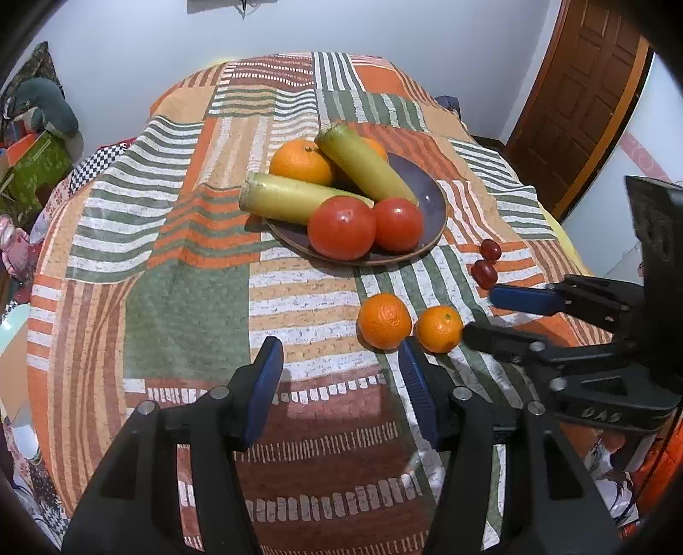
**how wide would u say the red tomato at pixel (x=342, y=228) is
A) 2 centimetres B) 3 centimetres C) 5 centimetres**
C

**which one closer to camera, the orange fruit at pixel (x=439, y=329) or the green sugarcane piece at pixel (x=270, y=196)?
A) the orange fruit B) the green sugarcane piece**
A

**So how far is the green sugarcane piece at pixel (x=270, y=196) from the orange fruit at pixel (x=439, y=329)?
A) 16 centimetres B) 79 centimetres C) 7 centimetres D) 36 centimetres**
A

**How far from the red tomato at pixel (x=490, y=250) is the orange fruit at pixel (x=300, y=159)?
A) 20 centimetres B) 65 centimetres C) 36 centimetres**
A

